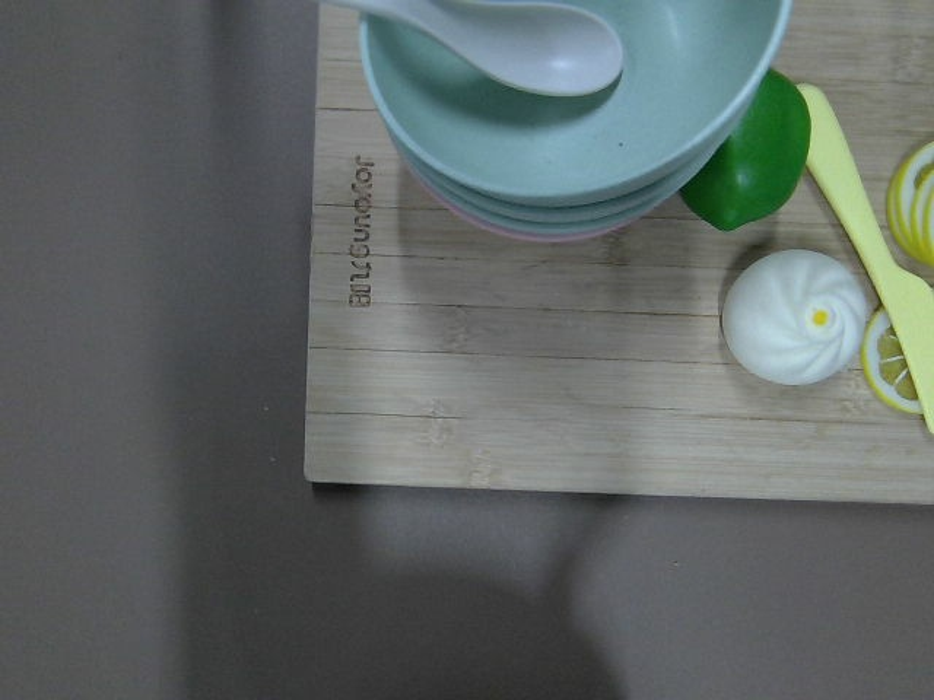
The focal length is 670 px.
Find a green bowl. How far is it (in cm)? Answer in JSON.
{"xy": [698, 57], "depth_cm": 24.0}
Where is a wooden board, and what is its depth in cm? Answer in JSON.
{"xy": [504, 363], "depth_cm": 32.1}
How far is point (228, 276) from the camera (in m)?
0.33
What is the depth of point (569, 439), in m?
0.32
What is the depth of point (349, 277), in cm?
32.0
